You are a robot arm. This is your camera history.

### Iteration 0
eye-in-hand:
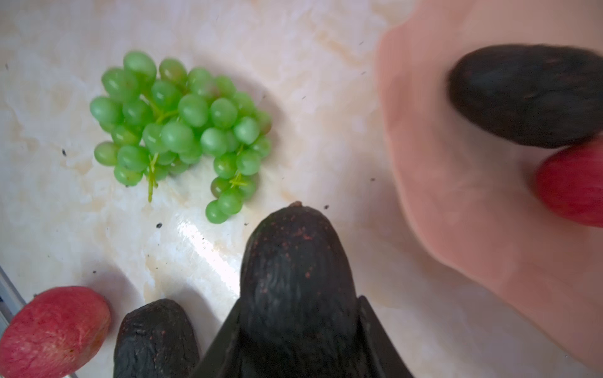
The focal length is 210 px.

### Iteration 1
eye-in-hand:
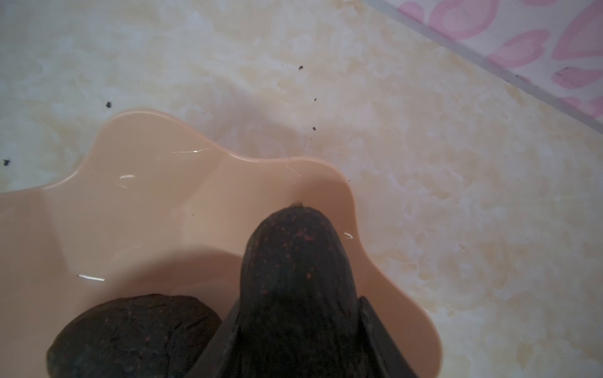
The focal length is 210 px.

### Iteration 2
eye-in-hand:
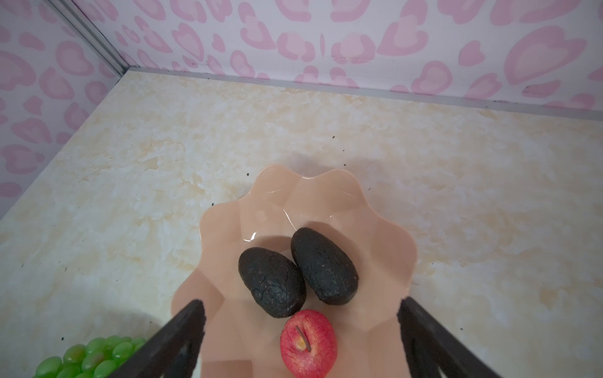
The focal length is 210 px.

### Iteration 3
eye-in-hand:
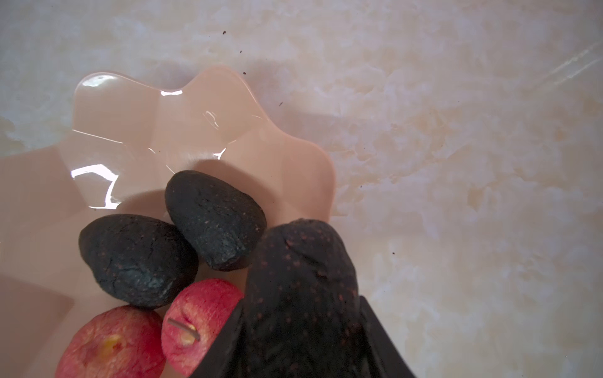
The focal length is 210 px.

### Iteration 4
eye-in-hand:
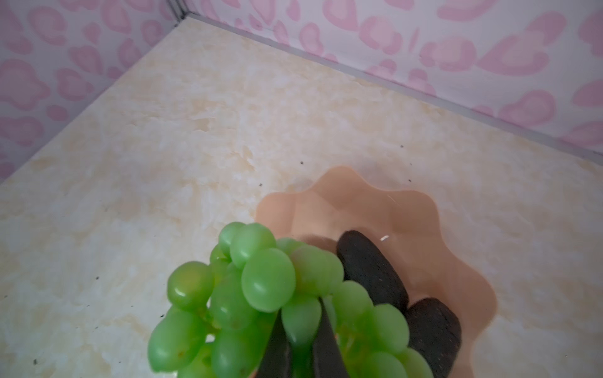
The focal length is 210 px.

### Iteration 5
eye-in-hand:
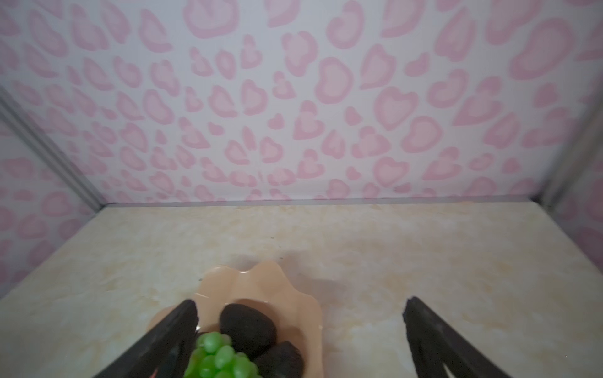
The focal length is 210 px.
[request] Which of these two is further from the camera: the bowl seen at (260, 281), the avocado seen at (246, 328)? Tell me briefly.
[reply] The bowl is deeper.
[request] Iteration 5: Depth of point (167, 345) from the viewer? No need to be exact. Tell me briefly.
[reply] Somewhere near 7 centimeters.
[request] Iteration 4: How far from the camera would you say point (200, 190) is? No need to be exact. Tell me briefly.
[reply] Somewhere near 34 centimeters.
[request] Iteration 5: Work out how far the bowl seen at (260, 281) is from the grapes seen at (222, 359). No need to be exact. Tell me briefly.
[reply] Around 11 centimeters, point to point.
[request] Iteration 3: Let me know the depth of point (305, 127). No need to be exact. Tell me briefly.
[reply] It's about 22 centimeters away.
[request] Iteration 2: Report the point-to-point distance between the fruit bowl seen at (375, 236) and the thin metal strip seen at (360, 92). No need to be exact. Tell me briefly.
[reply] It's about 27 centimeters.
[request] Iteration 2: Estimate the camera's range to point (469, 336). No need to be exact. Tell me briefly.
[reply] Close to 22 centimeters.
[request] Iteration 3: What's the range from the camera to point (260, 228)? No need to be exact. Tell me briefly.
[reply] Around 15 centimeters.
